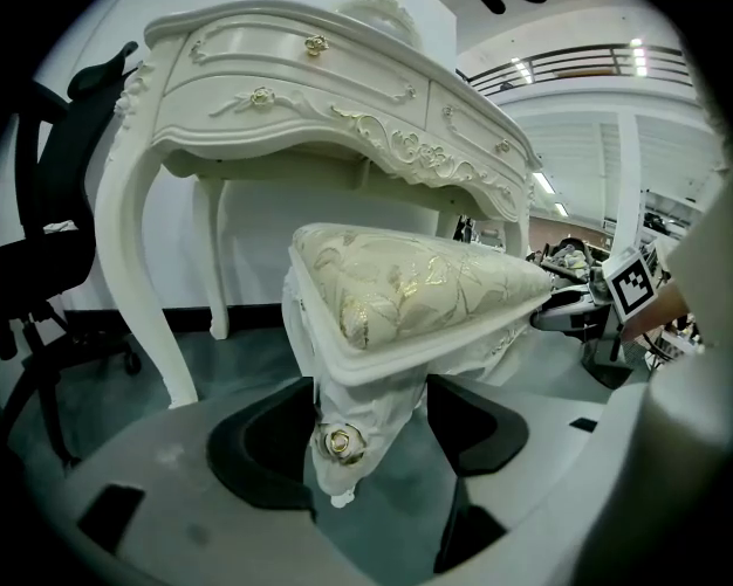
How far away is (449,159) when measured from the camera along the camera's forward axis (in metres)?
0.257

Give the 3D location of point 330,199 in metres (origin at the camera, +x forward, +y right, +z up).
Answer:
(0.580, -0.127, 0.332)

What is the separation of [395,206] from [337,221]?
9.75 inches

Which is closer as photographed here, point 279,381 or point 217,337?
point 279,381

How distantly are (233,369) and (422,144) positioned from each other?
2.337 ft

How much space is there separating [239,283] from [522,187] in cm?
94.4

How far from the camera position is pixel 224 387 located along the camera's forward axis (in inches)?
14.77

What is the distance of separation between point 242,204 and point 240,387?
0.556m

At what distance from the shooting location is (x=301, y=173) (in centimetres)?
44.8

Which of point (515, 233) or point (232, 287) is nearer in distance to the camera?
point (515, 233)

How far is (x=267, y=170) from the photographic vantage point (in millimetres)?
410

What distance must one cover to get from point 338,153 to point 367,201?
22.5 centimetres

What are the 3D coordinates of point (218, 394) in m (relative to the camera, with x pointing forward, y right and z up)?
(0.349, -0.391, -0.266)

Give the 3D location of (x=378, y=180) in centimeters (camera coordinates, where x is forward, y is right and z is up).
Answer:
(53.4, 4.0, 37.6)

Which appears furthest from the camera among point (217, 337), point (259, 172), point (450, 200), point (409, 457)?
point (450, 200)

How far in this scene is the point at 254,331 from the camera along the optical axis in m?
0.619

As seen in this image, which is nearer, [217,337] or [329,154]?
[329,154]

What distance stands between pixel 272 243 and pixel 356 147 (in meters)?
0.473

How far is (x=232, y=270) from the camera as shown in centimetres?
54.3

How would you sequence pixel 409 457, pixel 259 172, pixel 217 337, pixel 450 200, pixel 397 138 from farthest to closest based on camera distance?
pixel 450 200 → pixel 217 337 → pixel 259 172 → pixel 409 457 → pixel 397 138

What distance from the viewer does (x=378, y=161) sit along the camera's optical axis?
0.238 meters

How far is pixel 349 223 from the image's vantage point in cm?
64.4

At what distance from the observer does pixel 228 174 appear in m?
0.367
